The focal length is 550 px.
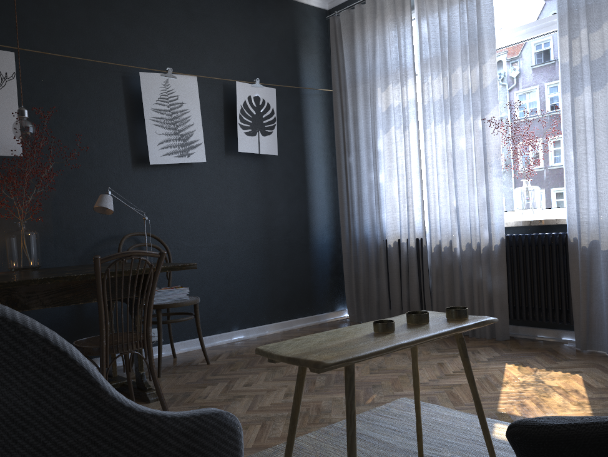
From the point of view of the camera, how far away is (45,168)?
10.8ft

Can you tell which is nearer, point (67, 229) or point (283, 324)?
point (67, 229)

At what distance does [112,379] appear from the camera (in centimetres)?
329

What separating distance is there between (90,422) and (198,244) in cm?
356

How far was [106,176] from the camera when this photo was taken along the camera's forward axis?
3.88 meters

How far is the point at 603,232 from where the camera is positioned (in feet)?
10.9

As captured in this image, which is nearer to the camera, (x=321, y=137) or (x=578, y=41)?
(x=578, y=41)

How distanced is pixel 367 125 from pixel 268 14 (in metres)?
1.30

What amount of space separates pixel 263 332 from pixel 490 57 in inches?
109

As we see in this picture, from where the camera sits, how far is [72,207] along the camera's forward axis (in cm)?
372

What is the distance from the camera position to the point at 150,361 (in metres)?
2.57

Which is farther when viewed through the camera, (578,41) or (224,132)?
(224,132)

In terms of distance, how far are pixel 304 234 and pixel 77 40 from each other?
2380mm

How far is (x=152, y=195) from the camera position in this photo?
4093 mm

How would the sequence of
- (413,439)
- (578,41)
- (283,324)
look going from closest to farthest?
(413,439) → (578,41) → (283,324)

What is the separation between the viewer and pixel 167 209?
4.17m

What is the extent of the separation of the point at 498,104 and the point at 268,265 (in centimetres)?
222

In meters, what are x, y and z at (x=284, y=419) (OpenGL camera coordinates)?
(-0.09, -0.88, -2.52)

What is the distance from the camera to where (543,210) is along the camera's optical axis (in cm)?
400

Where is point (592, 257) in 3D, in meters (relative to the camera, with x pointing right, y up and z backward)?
(1.79, -0.18, -3.41)

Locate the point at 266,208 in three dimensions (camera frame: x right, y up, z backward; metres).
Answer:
(-0.32, 0.17, -4.77)

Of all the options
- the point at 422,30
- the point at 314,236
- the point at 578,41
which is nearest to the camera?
the point at 578,41

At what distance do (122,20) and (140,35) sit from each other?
6.0 inches
